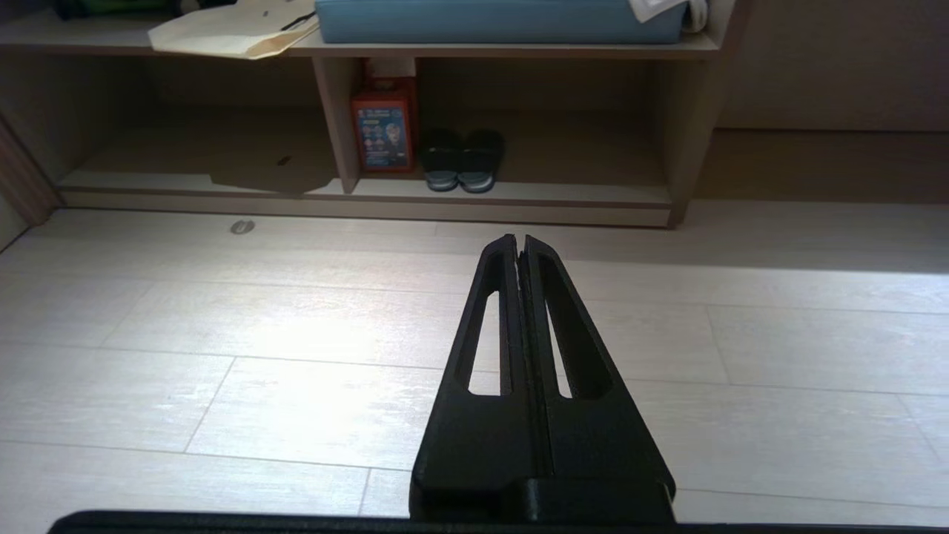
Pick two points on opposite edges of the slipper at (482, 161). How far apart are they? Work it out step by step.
Real size ≈ 9.7 cm
Edges: (462, 157), (499, 165)
Apparent size = √((499 − 462)² + (165 − 157)²) = 38 px
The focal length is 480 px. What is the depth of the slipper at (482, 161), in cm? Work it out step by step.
Distance = focal length × real size ÷ apparent size = 480 × 9.7 ÷ 38 = 122.5 cm
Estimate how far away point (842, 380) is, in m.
0.867
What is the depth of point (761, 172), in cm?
134.5
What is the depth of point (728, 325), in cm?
96.6
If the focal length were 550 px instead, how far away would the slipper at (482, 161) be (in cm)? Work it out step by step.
Distance = focal length × real size ÷ apparent size = 550 × 9.7 ÷ 38 = 140.4 cm
